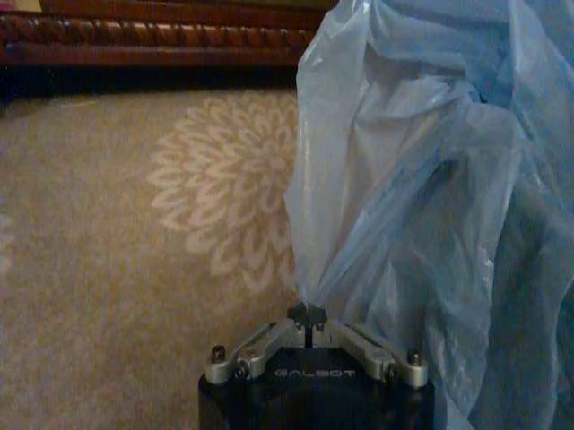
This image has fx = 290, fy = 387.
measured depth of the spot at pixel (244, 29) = 56.4 centimeters
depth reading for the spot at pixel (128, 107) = 58.8 centimeters
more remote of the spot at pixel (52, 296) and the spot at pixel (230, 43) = The spot at pixel (230, 43)
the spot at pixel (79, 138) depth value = 51.1 centimeters
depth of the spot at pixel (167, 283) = 37.6 centimeters
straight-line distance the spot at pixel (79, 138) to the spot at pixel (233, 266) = 34.8 centimeters
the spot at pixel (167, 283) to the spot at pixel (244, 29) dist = 39.3 centimeters
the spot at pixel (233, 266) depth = 40.9 centimeters
